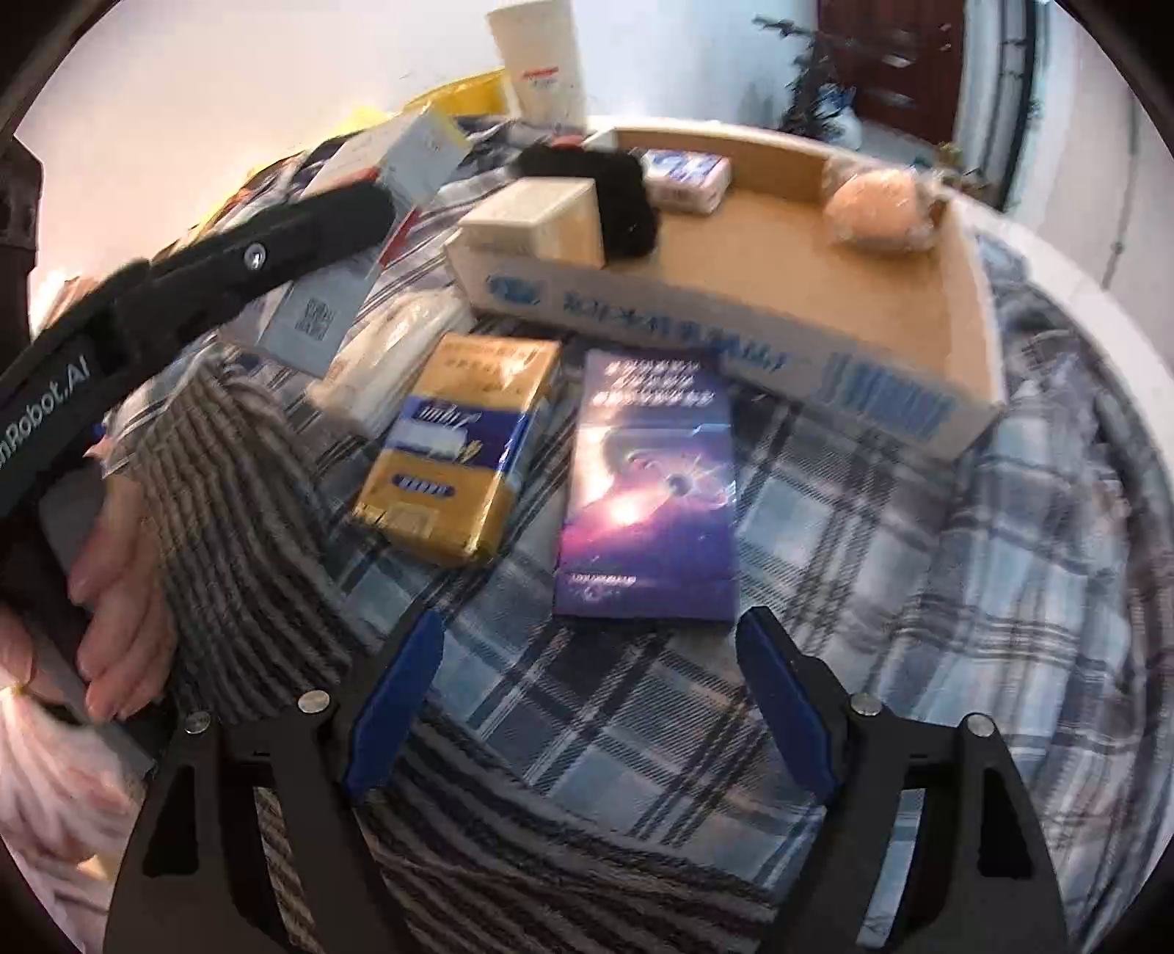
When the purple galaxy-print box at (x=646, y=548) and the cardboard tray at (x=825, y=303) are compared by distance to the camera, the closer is the purple galaxy-print box.
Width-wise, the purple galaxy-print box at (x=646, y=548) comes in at 51 millimeters.
